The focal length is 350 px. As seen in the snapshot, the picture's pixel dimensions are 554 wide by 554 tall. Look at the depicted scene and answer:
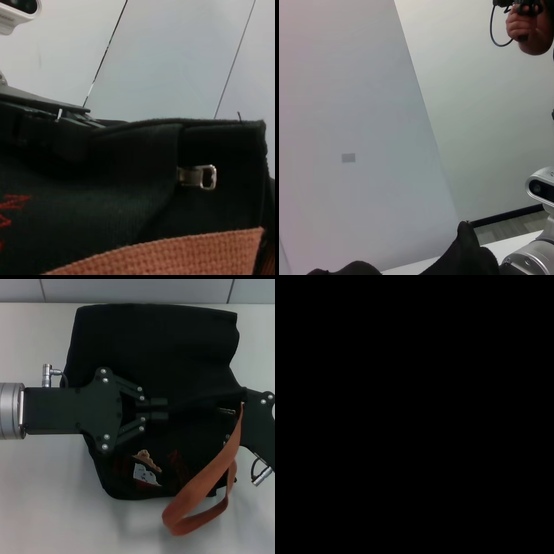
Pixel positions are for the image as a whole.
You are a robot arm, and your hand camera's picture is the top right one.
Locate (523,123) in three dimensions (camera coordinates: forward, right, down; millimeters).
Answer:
(2248, 687, -87)

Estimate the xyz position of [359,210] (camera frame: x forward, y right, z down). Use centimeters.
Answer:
(81.3, -13.2, 16.9)

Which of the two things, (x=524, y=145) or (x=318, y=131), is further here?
(x=524, y=145)

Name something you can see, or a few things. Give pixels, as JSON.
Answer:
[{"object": "person", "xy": [537, 34]}]

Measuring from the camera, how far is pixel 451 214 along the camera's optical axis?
81.8 centimetres

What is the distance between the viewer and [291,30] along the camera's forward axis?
0.778m

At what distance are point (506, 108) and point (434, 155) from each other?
1.538 meters

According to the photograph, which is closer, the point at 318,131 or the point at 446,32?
the point at 318,131

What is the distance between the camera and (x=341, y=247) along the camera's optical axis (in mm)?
818

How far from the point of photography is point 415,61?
218.2 cm

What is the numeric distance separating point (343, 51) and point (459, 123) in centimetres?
152.2

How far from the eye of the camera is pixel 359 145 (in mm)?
802

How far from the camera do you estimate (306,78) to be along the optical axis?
78.7 centimetres

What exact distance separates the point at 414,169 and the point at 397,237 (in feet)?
0.538

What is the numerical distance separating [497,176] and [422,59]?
902 millimetres

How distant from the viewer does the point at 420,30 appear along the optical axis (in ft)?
7.082

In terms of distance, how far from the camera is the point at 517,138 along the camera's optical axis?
2258 mm
